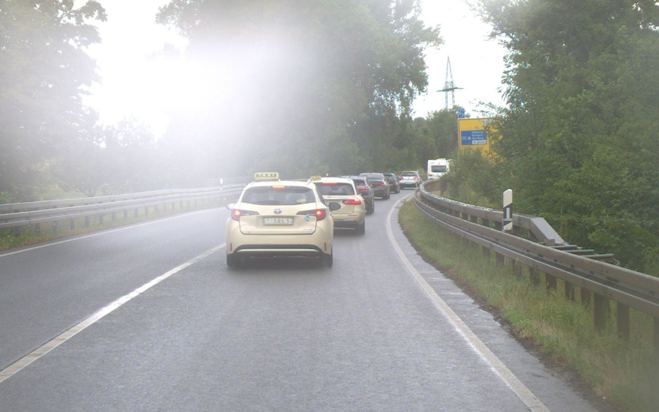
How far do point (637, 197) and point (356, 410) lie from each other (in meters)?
9.87

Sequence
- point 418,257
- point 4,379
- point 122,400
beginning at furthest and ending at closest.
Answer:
point 418,257
point 4,379
point 122,400

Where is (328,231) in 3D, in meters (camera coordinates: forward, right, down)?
(21.82, -0.02, 0.40)

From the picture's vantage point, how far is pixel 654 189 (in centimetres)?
1808

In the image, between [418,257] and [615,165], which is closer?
[615,165]

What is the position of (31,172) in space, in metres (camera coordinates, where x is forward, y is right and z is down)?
(42.77, -9.27, -1.02)

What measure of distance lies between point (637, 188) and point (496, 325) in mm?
4734

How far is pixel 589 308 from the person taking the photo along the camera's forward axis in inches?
572

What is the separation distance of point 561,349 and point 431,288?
7.16 meters

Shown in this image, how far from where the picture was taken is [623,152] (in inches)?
789

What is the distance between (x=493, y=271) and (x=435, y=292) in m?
2.49

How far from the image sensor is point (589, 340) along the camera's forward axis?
1184 cm

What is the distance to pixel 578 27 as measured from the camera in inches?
1388

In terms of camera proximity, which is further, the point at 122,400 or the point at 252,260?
the point at 252,260

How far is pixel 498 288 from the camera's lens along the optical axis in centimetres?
1691

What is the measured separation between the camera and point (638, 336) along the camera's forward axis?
11.8 metres

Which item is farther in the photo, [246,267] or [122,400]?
[246,267]

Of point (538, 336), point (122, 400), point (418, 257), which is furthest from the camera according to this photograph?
point (418, 257)

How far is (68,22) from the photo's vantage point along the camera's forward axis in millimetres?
45232

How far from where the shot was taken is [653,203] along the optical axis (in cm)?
1815

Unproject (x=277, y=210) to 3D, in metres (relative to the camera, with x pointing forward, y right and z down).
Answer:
(21.85, -0.83, 0.07)

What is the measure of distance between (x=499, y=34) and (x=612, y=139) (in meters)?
21.0

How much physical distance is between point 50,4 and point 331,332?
3332 cm
